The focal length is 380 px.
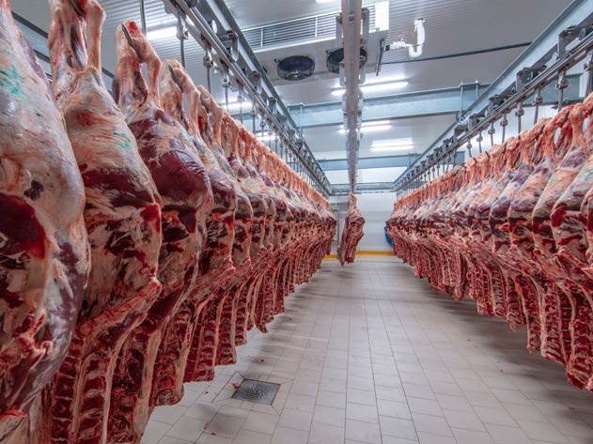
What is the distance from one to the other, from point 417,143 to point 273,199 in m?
10.6

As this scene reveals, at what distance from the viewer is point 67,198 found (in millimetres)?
730

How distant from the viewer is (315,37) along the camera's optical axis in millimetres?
4528

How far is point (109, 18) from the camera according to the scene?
4.44 meters

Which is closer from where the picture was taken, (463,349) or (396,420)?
(396,420)

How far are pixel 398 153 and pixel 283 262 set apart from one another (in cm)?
1097

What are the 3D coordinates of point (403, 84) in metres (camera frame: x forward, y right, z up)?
(7.45, 1.91, 2.54)

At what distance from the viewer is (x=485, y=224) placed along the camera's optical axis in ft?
10.8

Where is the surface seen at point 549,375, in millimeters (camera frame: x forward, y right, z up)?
(3812, 2295, -1435)

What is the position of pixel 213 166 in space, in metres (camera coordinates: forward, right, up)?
(1.70, -0.39, 0.25)

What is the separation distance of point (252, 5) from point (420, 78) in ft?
12.7

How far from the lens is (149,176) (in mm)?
1085

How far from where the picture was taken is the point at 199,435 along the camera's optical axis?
8.01ft

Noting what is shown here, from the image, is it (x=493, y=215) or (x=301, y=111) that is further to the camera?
(x=301, y=111)

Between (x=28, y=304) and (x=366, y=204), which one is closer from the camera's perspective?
(x=28, y=304)

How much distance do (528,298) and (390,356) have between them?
149 cm

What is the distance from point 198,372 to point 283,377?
1.64 m

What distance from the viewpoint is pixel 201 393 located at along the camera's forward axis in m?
3.04

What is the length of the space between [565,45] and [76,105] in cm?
363

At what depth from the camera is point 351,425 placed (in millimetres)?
2694

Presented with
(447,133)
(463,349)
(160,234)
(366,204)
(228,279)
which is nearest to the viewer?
(160,234)

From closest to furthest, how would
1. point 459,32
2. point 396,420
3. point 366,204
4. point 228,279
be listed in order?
point 228,279
point 396,420
point 459,32
point 366,204

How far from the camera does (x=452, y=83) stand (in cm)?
758
